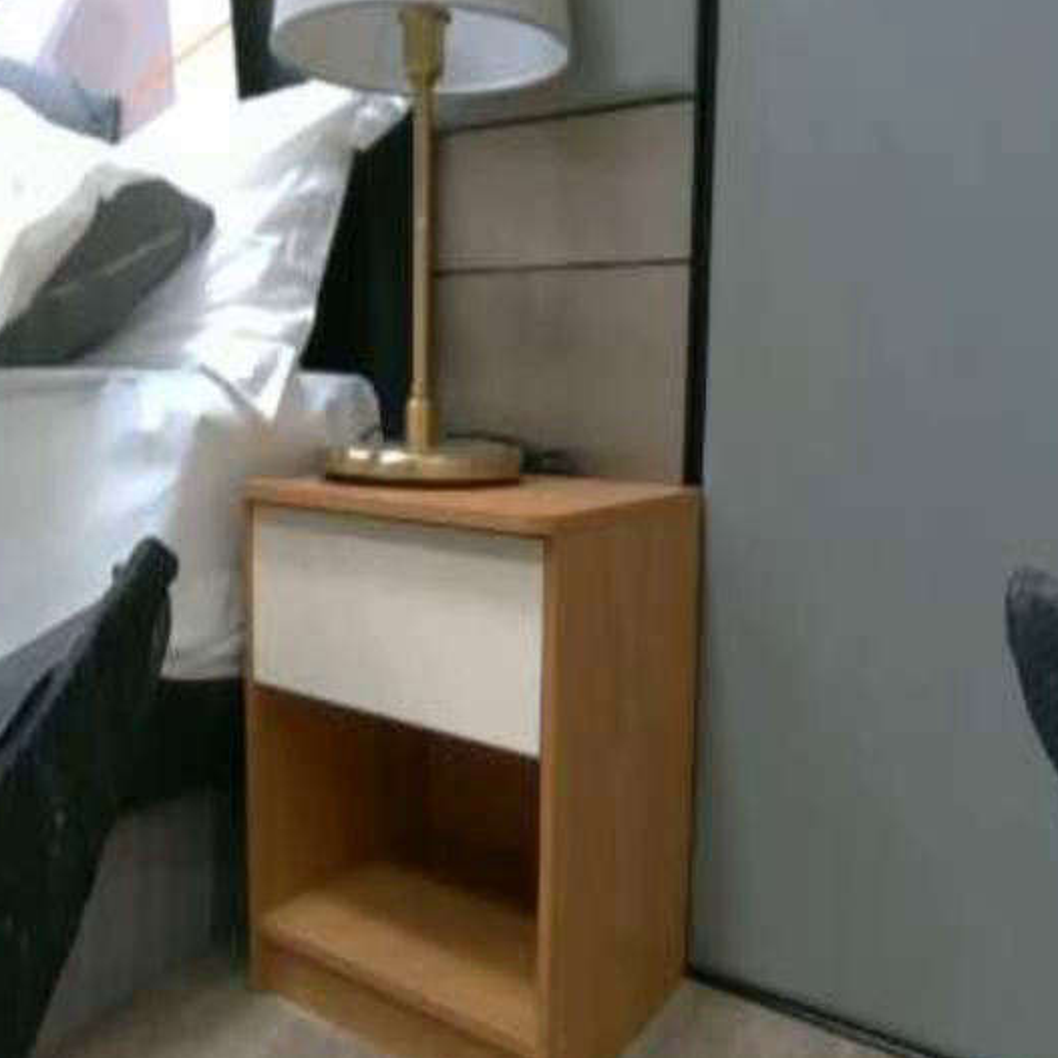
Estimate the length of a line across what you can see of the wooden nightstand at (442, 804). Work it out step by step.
Actual size ≈ 47.0 cm
Opposite edges: (250, 800), (691, 810)
Size in the image = √((691 - 250)² + (810 - 800)²) = 441 px
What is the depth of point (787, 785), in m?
1.005
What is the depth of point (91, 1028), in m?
0.998
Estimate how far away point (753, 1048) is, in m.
0.967
